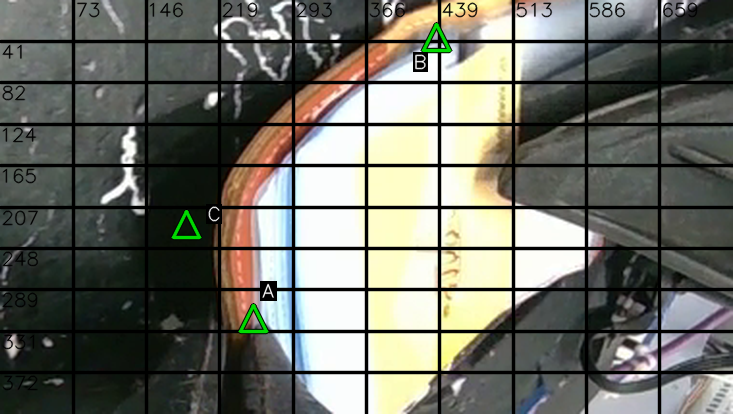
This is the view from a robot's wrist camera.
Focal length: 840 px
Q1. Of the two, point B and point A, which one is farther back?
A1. point B

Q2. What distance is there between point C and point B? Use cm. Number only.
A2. 6.2

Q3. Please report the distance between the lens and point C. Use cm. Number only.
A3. 14.2

